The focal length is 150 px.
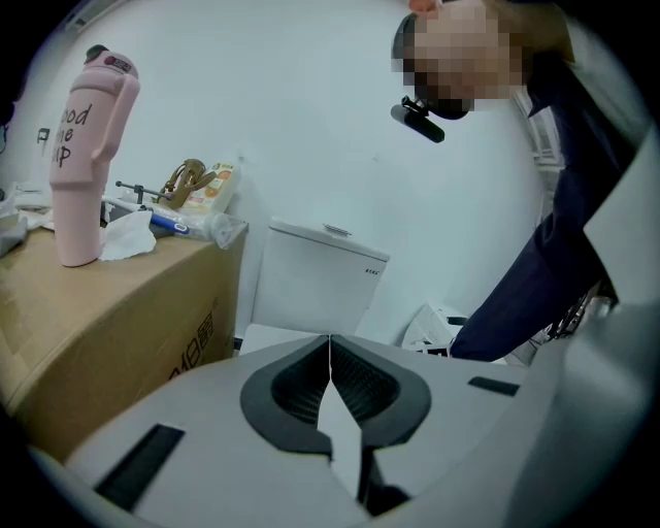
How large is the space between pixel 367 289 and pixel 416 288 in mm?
481

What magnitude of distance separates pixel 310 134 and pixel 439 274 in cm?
95.0

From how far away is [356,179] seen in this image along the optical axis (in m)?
0.559

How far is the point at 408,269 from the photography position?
28.99 inches

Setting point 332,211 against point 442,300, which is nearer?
point 332,211

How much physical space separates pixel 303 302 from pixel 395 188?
583 mm

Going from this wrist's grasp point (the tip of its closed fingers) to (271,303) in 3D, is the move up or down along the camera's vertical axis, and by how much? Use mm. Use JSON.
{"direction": "down", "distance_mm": 63}

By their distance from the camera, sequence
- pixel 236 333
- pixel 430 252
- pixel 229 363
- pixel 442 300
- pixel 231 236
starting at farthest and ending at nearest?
pixel 442 300, pixel 430 252, pixel 236 333, pixel 231 236, pixel 229 363

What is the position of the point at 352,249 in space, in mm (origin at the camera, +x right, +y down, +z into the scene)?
(58, -37, 412)

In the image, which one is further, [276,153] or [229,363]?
[276,153]

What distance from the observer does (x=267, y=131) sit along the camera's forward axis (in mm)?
441

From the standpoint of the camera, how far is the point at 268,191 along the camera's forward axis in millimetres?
509

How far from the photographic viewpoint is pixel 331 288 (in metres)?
0.437

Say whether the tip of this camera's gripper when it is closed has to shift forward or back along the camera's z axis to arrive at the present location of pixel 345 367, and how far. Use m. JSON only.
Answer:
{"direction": "back", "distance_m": 0.024}

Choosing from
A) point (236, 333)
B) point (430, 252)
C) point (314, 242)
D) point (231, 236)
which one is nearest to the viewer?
point (231, 236)

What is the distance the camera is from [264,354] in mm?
79

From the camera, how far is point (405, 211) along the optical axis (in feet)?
2.102

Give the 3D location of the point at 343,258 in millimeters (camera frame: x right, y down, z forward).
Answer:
(36, -12, 415)

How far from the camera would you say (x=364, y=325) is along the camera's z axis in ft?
2.576

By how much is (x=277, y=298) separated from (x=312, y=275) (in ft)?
0.388

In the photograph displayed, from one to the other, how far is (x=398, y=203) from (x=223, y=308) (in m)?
0.782

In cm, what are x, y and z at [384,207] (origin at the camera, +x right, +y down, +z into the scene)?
(22.6, -23.1, 61.5)

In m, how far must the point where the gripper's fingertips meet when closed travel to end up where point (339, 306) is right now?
0.364

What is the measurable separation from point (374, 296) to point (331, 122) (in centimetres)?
77.9

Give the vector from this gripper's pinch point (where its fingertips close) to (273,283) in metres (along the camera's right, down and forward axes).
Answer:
(-0.159, 0.001, 0.290)

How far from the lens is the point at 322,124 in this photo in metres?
0.470

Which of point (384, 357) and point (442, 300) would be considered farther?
point (442, 300)
